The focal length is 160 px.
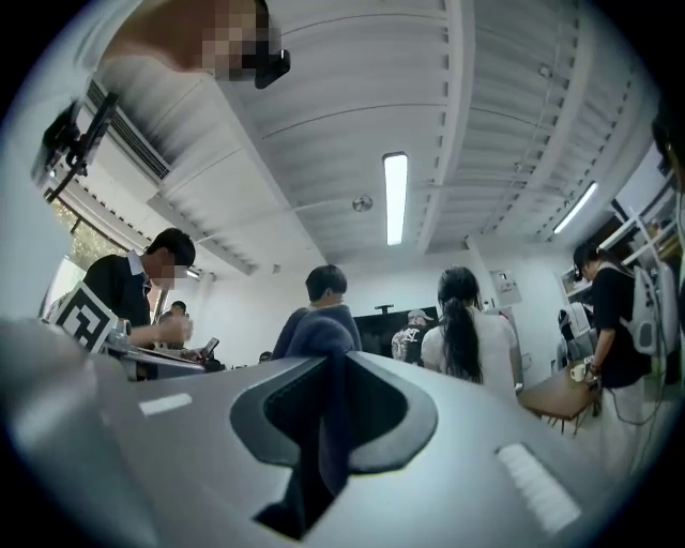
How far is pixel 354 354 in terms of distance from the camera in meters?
0.098

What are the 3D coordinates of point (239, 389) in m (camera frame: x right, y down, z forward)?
(-0.042, 0.049, 0.050)

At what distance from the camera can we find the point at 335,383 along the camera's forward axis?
9.7 cm

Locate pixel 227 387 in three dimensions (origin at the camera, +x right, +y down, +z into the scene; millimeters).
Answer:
(-47, 49, 49)

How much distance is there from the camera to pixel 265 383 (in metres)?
0.059

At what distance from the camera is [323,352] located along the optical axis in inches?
3.88

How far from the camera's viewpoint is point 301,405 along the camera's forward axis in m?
0.072

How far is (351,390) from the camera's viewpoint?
9.3 cm

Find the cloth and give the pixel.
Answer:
(318, 340)

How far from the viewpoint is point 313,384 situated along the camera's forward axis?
0.081 meters

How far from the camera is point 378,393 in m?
0.069
